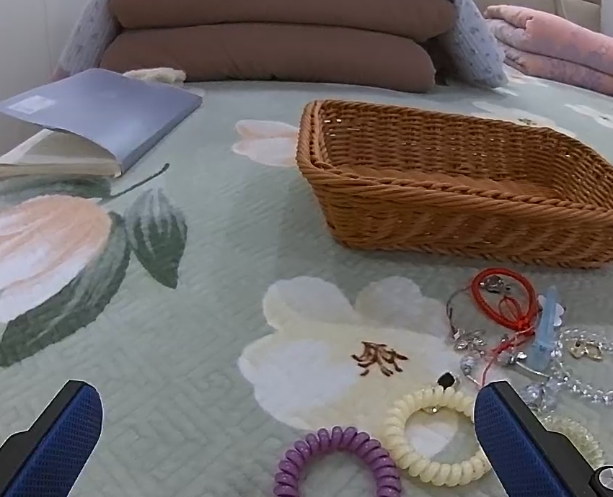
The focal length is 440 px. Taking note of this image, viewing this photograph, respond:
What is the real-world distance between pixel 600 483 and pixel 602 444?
0.157m

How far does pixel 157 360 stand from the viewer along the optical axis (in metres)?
0.213

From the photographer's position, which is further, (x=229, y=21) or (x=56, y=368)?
(x=229, y=21)

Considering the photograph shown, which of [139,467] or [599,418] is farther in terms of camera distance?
[599,418]

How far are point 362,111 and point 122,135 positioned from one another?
0.788 ft

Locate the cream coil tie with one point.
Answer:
(438, 433)

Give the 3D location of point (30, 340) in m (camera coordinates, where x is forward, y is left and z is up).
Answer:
(0.213, 0.155, -0.052)

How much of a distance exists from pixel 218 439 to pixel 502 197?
206 mm

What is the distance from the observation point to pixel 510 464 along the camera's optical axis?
85 millimetres

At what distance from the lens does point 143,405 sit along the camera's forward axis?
18.9cm

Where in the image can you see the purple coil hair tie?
[337,485]

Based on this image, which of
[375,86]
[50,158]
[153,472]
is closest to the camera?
[153,472]

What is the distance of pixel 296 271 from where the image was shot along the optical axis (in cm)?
28.1

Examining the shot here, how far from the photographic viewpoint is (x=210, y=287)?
0.868 ft

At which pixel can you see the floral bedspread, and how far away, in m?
[172,339], 0.226 m

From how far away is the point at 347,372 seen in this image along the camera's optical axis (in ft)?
0.703

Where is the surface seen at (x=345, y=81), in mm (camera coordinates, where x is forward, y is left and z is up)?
(744, -70, 293)

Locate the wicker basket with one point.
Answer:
[474, 188]

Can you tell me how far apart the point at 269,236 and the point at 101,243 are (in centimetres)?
12.2

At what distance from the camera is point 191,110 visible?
22.08 inches

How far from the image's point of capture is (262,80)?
739mm
